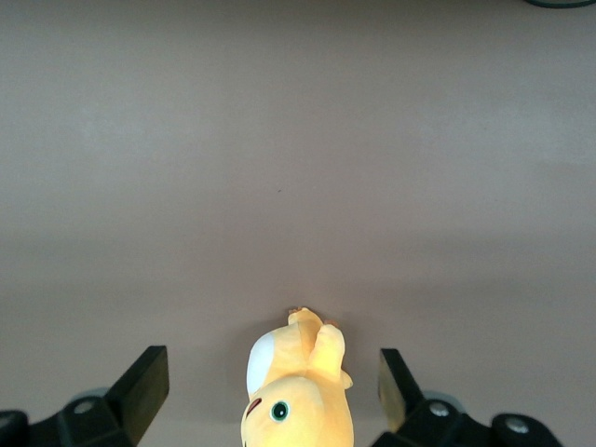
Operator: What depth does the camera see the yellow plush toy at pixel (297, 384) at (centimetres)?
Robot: 45.4
